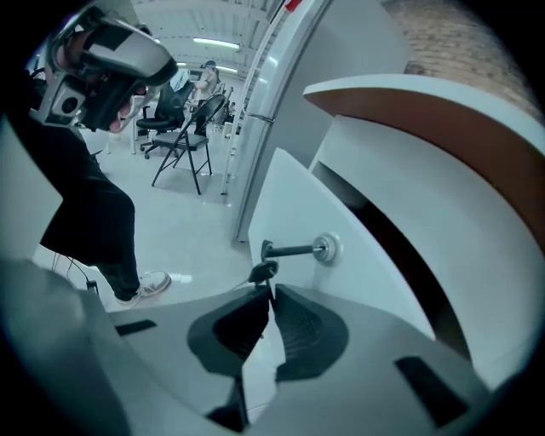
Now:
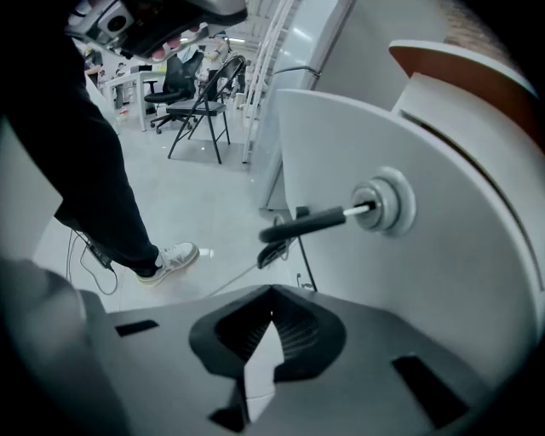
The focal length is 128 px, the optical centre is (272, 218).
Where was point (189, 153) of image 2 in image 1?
[172, 182]
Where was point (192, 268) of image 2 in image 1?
[164, 295]
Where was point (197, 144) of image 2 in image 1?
[181, 173]
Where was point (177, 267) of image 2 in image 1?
[151, 294]
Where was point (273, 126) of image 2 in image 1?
[240, 166]
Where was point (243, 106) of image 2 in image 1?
[229, 136]
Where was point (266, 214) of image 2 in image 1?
[238, 245]
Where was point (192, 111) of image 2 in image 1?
[174, 145]
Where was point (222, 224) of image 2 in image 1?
[195, 254]
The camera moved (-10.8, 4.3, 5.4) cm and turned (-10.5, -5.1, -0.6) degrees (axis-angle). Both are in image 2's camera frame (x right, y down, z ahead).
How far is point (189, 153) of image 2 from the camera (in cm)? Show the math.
Same point in image 1: (172, 182)
Lens distortion: too large to triangulate
Estimated depth ≈ 94.2 cm
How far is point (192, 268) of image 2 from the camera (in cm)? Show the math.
Same point in image 1: (164, 295)
Lens distortion: too large to triangulate
Estimated depth ≈ 49.0 cm
